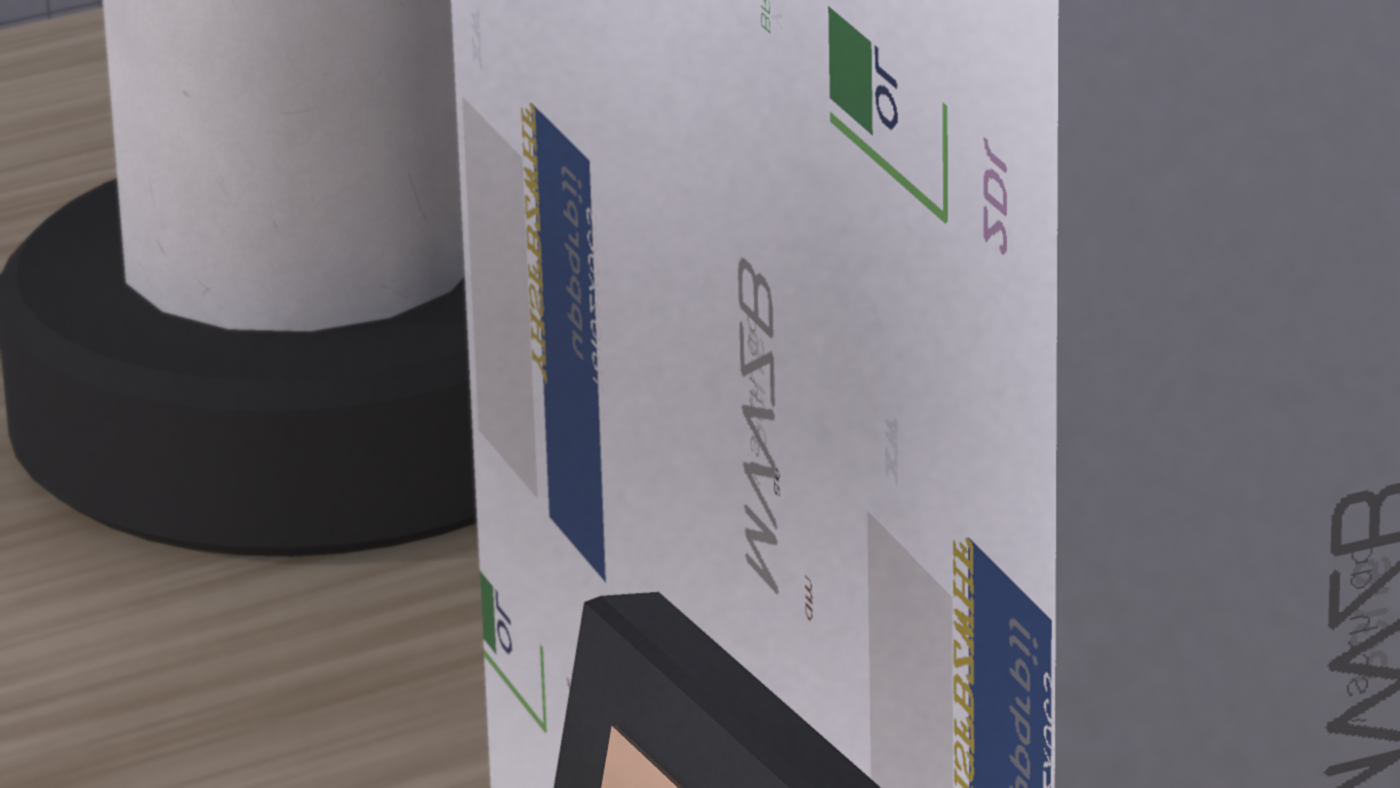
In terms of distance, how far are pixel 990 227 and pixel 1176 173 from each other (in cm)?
2.4

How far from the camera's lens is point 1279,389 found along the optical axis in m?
0.57

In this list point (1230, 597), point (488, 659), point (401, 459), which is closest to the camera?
point (1230, 597)

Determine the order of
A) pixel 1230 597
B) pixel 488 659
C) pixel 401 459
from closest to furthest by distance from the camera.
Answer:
1. pixel 1230 597
2. pixel 488 659
3. pixel 401 459

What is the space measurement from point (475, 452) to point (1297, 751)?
7.66 inches

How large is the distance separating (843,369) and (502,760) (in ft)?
0.57

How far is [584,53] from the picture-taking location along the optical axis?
2.232 feet

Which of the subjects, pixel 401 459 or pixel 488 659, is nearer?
pixel 488 659

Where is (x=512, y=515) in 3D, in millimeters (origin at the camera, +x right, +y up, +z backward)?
(-26, -17, -747)

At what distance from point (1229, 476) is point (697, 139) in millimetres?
102

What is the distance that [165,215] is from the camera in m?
0.94

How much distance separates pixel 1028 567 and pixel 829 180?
5.8 cm

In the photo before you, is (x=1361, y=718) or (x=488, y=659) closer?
(x=1361, y=718)

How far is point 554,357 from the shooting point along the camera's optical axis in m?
0.72

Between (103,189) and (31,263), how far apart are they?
1.33 inches

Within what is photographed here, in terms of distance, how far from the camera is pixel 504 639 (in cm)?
76.3

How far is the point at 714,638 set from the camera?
0.68 meters

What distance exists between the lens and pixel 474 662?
90.4cm

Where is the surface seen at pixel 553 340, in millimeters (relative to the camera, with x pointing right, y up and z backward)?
(-20, 7, -715)

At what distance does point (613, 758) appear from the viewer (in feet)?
1.54

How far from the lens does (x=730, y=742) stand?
0.45m

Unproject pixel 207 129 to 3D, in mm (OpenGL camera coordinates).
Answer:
(-86, 46, -927)
